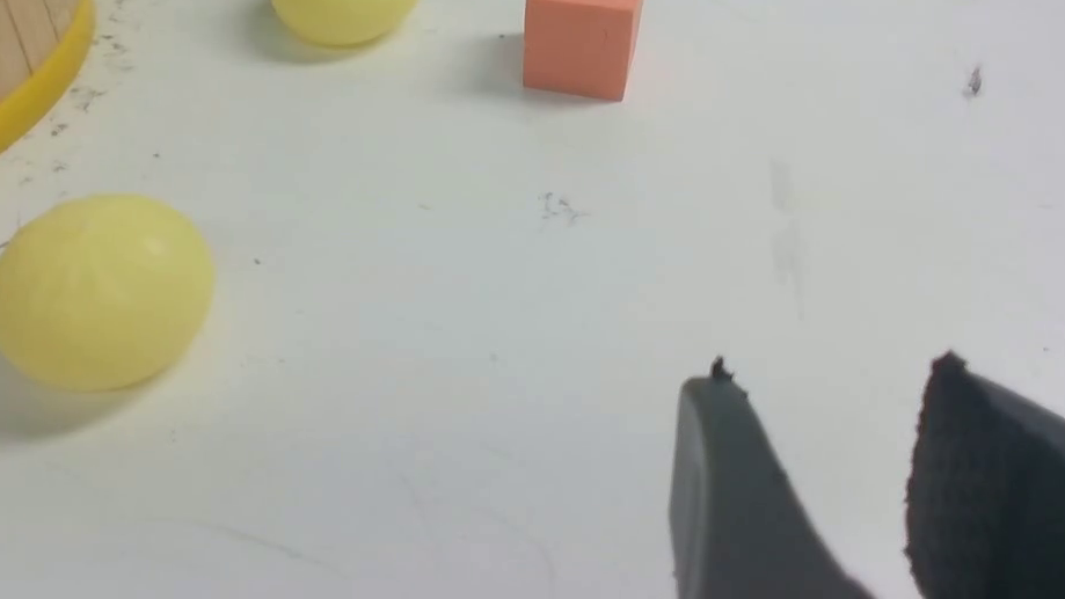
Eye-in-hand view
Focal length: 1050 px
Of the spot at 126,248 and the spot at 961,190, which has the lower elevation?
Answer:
spot at 961,190
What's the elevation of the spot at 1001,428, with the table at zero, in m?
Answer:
0.133
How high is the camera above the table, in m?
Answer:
0.218
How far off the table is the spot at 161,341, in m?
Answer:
0.017
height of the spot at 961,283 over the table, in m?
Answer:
0.000
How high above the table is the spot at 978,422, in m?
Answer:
0.130
